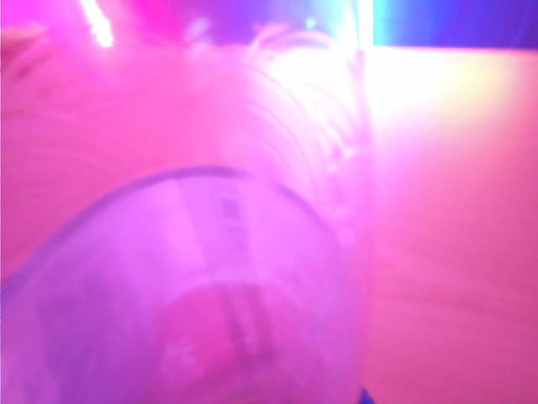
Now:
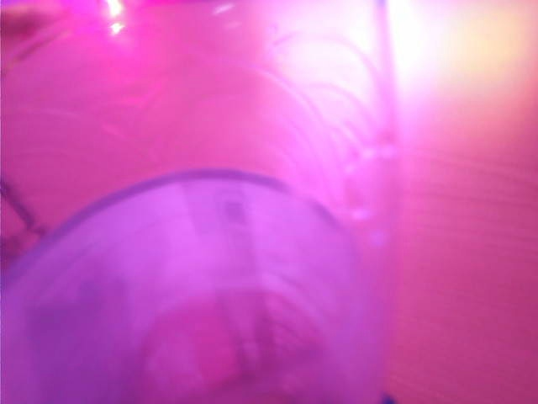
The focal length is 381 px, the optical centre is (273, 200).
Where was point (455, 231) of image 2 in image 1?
[486, 350]
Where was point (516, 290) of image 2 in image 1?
out of view
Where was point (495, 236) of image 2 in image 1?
[524, 358]
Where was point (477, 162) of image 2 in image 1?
[500, 269]
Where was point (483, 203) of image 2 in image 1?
[510, 318]
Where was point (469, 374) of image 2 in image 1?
out of view
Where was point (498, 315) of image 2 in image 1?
out of view
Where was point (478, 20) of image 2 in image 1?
[483, 96]
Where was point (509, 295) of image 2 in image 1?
out of view
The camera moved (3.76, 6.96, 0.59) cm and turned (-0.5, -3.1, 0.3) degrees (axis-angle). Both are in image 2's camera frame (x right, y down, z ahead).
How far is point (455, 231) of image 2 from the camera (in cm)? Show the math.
Match in image 1: (486, 350)
Lens distortion: small
Corrected for the turn = (486, 350) rotated by (0.5, 3.1, -0.3) degrees = (514, 350)
Shift in y = 350 − 231 = 119 px
Pixels from centre = 350 − 200 = 150 px
Depth = (focal length × move down − pixels from centre × move ahead) ÷ shift = (381 × 6.96 − 150 × 0.59) ÷ 119 = (2651.76 − 88.5) ÷ 119 = 2563.26 ÷ 119 = 21.5 cm
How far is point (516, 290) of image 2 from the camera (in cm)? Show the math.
Match in image 1: out of view, so can't triangulate
Depth by eye ≈ 18.5 cm
